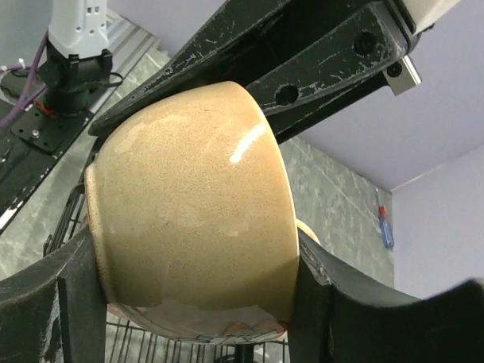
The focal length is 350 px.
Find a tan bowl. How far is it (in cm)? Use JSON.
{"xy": [191, 198], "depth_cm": 10.4}
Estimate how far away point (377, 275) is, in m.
0.737
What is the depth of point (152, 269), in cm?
9.3
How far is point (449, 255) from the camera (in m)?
0.678
